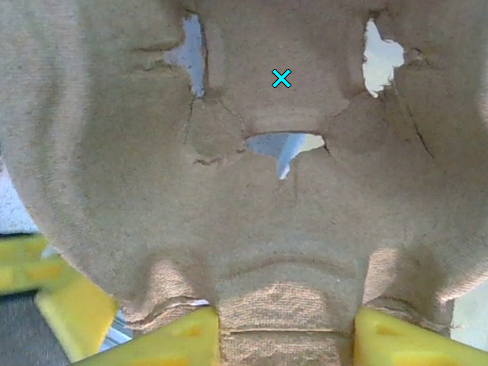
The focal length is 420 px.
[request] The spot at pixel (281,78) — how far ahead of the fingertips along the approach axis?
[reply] Around 1.6 inches
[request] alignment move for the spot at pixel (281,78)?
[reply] Left: 0.1 inches, up: 1.9 inches
